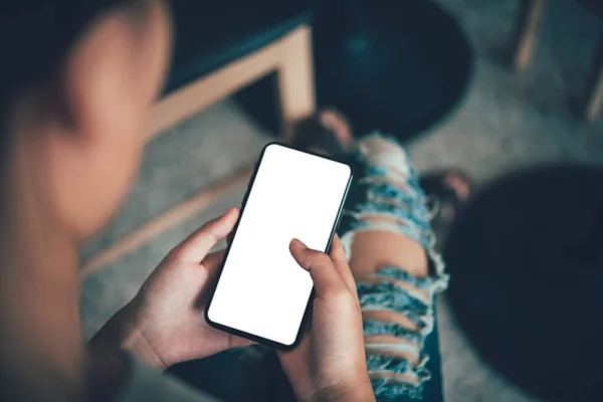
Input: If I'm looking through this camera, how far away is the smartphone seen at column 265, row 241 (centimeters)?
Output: Looks like 64.9 centimeters.
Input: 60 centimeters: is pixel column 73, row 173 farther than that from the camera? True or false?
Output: false
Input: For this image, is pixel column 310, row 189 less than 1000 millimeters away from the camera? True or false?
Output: true
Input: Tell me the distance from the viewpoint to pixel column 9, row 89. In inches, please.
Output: It's 15.1 inches away.
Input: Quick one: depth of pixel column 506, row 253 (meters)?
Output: Its depth is about 0.936 meters.
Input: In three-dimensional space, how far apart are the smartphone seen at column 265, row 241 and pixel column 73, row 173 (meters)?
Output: roughly 0.269 meters
